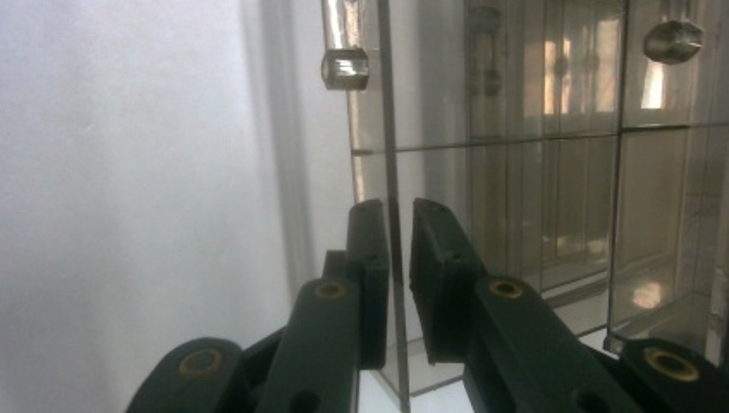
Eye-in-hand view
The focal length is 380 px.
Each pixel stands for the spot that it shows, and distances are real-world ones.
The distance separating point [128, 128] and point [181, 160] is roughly 19 millimetres.
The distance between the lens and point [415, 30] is 162 millimetres.
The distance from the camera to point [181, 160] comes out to 129 millimetres.
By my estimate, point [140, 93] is 121 millimetres from the camera.
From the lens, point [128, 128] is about 120 millimetres away.
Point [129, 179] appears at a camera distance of 123 millimetres.
